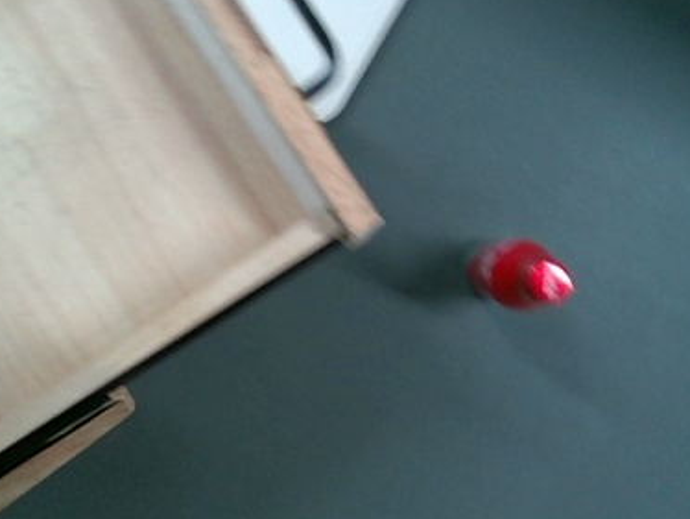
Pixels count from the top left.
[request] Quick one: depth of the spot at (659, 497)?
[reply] Around 0.641 m
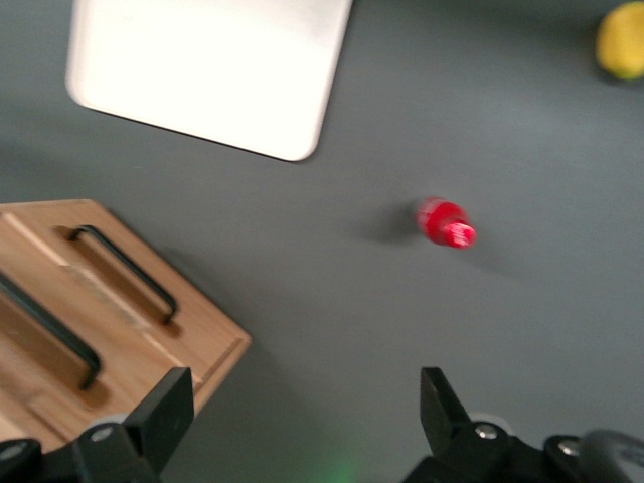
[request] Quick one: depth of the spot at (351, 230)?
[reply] Around 0.579 m
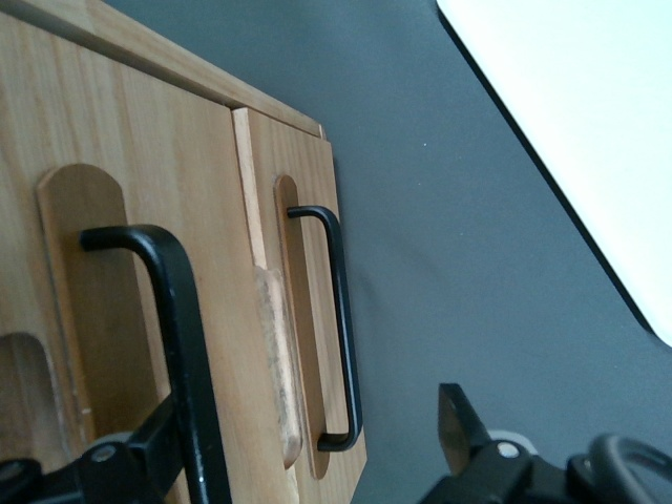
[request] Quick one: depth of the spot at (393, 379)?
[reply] Around 0.399 m
